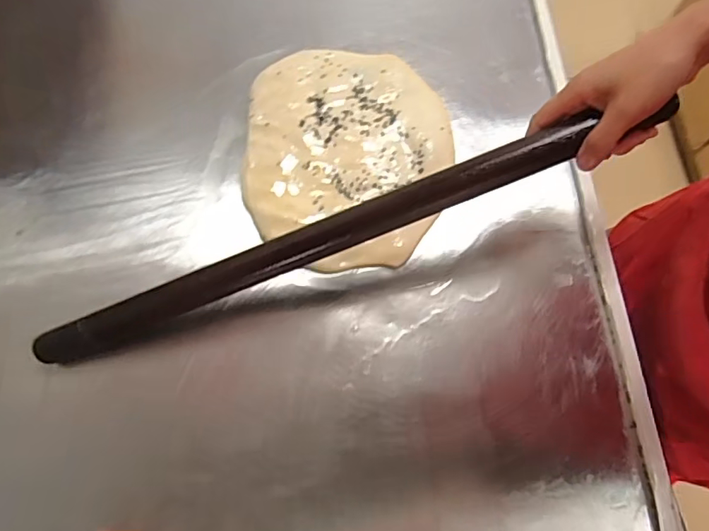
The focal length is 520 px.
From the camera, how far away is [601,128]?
405 millimetres

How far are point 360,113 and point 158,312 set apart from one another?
0.30 m

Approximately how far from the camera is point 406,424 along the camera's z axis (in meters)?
0.50

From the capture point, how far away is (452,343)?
51.9 cm

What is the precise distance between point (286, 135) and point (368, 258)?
16.6 centimetres

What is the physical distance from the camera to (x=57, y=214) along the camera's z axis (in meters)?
0.56

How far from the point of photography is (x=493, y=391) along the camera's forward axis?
512 mm

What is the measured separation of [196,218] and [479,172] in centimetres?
30.3

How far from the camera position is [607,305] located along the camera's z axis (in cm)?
52.6

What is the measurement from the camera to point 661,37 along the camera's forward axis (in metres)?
0.39

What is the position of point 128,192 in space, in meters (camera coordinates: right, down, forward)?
(-0.244, -0.079, 0.564)

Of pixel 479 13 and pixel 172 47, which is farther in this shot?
pixel 172 47

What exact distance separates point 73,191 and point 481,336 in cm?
45.7

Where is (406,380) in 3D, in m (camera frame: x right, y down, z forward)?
(0.050, 0.112, 0.503)

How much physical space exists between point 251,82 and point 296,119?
0.08 meters

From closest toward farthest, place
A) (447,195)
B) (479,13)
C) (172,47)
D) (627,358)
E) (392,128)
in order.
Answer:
(447,195)
(627,358)
(392,128)
(479,13)
(172,47)

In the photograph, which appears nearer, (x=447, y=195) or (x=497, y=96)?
(x=447, y=195)

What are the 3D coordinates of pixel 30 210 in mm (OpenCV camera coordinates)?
(-346, -59, 555)

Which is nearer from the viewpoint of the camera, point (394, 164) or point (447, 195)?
point (447, 195)

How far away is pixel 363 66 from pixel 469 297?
0.29m

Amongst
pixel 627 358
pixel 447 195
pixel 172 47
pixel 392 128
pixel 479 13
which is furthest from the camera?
pixel 172 47

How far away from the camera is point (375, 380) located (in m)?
0.50

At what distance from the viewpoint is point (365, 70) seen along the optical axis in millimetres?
597
